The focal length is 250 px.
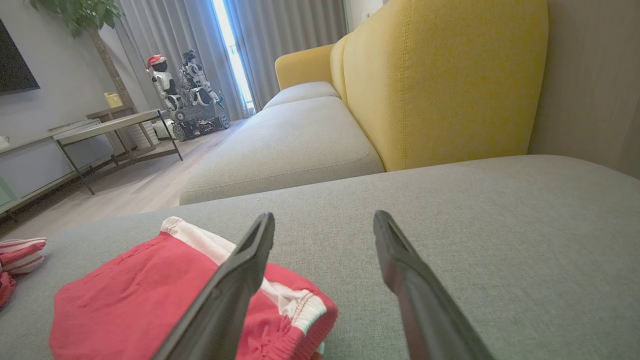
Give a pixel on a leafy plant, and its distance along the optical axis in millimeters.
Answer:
(85,14), 2375 millimeters

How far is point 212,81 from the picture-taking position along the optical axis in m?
3.447

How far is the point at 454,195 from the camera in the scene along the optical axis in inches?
12.47

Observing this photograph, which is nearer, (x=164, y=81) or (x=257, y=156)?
(x=257, y=156)

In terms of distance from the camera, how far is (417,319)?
6.6 centimetres

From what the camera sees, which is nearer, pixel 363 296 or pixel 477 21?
pixel 363 296

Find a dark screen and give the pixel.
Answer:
(14,65)

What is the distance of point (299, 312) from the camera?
14.9cm

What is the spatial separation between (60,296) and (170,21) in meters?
4.106

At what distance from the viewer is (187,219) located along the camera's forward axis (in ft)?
1.319

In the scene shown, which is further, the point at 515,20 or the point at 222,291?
the point at 515,20

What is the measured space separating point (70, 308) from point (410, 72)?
0.598 m

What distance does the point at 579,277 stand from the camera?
18.7 centimetres

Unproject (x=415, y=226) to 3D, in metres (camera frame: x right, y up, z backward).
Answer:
(0.105, -0.029, -0.272)

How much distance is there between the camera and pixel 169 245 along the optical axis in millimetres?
296

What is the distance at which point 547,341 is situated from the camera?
0.155 meters

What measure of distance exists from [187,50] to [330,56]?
214.6cm

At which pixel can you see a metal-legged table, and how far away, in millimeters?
(114, 128), 1805 millimeters

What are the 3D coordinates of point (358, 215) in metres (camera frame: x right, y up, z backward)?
(0.048, -0.019, -0.310)

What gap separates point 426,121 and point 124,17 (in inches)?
170.46
